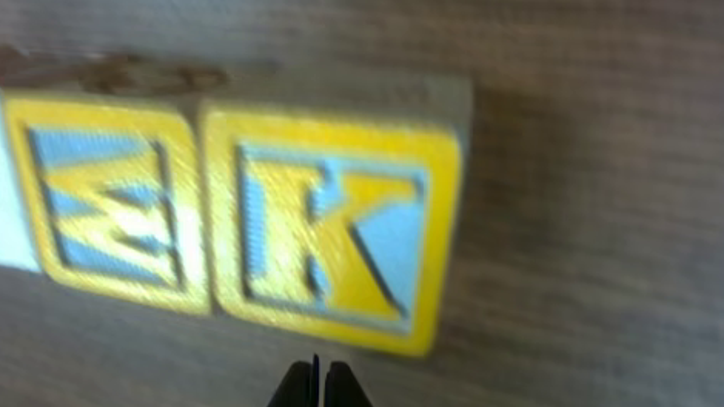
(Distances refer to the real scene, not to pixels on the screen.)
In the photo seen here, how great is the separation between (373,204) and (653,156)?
0.047 meters

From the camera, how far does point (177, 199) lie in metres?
0.062

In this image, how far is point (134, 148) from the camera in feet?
0.200

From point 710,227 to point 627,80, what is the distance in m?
0.026

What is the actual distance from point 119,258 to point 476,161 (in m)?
0.057

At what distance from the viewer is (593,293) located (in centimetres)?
8.7

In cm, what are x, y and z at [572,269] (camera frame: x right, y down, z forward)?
(3.5, 1.1, 8.6)

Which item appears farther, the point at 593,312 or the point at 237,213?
the point at 593,312

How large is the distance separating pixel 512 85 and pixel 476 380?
0.189 ft

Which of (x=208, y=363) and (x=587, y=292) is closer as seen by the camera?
(x=587, y=292)

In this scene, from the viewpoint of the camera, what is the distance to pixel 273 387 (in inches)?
4.56

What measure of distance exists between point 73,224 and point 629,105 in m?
0.082

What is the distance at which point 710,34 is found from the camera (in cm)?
6.9

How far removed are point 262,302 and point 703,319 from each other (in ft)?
0.234

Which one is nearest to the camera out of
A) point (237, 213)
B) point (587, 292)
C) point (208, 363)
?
point (237, 213)

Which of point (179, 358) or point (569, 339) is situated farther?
point (179, 358)

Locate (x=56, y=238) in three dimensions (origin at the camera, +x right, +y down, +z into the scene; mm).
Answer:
(-46, 5, 71)

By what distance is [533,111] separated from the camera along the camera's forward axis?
0.077 metres

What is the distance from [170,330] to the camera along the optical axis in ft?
0.382

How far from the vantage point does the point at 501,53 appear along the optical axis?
75 millimetres

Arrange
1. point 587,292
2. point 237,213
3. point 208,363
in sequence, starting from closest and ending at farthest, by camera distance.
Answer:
point 237,213 < point 587,292 < point 208,363

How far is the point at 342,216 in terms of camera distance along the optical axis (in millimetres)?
57

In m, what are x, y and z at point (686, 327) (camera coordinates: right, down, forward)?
(0.053, 0.020, 0.086)
